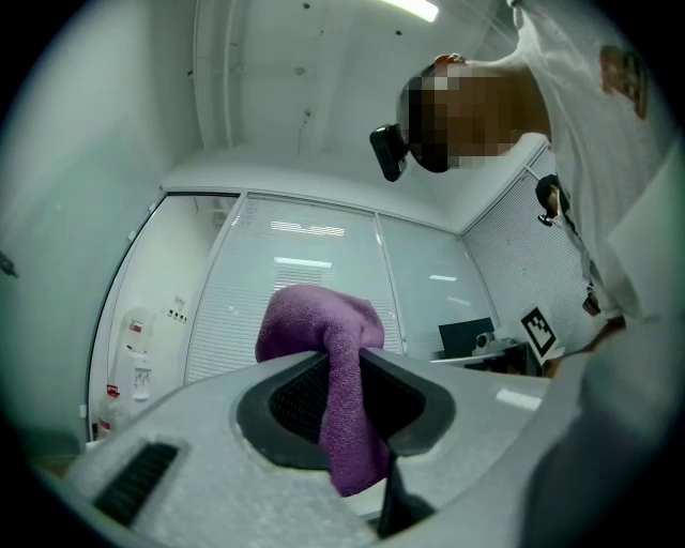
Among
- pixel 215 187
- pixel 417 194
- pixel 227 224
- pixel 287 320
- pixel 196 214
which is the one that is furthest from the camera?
pixel 417 194

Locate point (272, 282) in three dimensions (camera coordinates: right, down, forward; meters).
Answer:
(-0.432, 0.065, 0.955)

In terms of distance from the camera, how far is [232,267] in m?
0.924

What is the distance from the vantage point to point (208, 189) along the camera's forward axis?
1.153 metres

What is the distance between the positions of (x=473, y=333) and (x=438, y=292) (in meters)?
0.437

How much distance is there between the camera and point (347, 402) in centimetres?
8.5

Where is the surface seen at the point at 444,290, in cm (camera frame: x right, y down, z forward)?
(90.9, 16.9, 129.8)

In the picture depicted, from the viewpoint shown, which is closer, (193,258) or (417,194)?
(193,258)

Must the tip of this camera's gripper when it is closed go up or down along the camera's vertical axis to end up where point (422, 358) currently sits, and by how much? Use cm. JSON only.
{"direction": "down", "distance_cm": 52.3}

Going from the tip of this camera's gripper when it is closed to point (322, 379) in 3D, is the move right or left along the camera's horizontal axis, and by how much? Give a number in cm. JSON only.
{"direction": "left", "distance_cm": 2.0}

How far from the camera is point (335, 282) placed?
1070 mm

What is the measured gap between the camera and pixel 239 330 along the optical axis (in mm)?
764

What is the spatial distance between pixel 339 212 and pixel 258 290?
3.221 ft

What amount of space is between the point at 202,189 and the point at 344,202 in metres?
1.365

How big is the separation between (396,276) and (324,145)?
1.974 m

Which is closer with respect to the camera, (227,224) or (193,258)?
(227,224)

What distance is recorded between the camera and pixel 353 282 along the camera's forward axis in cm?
110.5

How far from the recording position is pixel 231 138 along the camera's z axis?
1548 mm

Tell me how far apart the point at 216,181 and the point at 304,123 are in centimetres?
125.2

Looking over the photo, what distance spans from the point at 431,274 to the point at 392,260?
16.27 inches

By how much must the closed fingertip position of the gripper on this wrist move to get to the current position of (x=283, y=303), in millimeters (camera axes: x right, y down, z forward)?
(-54, -29, 10)

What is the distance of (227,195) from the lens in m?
1.221

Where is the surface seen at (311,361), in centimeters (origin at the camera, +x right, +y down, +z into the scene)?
(-1.8, 5.2, 8.7)

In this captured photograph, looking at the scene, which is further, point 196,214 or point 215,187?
point 196,214

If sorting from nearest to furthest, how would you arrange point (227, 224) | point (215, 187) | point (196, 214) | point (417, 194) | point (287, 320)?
point (287, 320)
point (227, 224)
point (215, 187)
point (196, 214)
point (417, 194)

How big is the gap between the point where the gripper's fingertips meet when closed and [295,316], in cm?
4.7

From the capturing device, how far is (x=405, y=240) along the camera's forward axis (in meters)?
1.477
